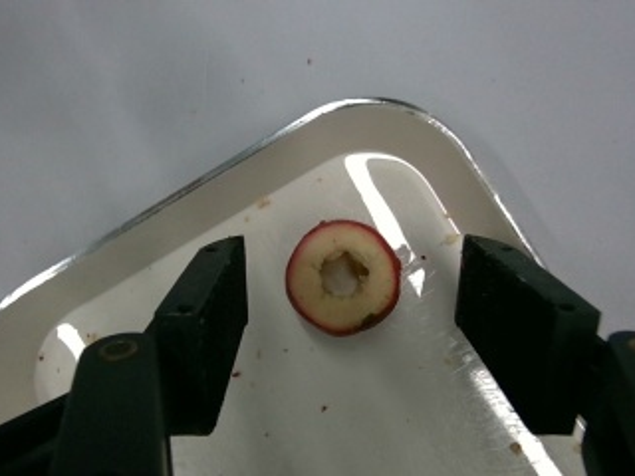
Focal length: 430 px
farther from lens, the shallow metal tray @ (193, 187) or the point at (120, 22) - The point at (120, 22).
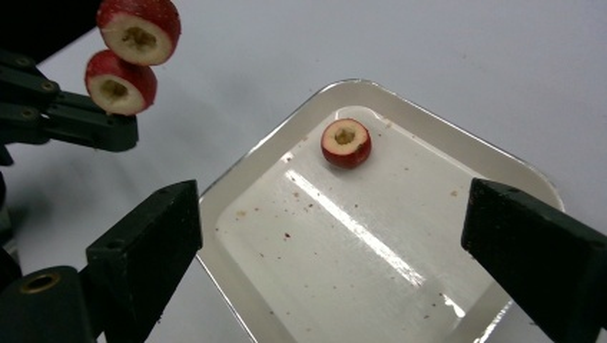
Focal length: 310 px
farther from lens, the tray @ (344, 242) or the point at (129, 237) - The tray @ (344, 242).
